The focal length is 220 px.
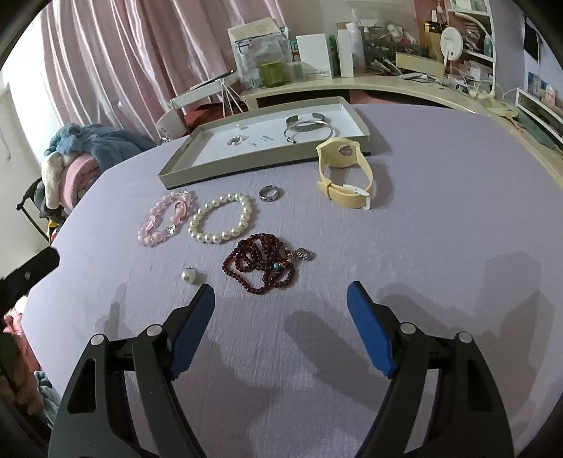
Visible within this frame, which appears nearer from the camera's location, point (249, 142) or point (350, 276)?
point (350, 276)

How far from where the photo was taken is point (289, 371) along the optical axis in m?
0.12

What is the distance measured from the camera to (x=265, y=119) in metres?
0.39

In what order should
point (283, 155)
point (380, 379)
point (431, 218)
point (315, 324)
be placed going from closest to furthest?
point (380, 379), point (315, 324), point (431, 218), point (283, 155)

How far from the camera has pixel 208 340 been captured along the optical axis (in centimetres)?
13.8

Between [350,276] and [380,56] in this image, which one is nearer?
[350,276]

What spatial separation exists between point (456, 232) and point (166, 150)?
0.54m

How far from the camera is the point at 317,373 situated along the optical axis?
0.11 m

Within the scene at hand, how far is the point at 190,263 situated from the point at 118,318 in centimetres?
10.5

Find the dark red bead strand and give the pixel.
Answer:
[262,262]

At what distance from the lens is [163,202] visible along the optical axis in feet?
0.88

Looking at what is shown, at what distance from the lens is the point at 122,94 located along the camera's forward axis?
812 mm

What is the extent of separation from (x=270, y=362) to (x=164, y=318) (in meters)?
0.10

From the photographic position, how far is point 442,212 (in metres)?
0.16

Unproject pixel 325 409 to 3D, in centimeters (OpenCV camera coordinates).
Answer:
(2.6, 10.7, 9.3)

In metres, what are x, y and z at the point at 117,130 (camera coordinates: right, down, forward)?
(-0.946, -0.568, 0.893)

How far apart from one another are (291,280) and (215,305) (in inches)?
2.47

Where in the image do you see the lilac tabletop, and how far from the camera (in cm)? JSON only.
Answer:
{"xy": [440, 197], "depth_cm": 17.6}

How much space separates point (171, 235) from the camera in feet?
0.73
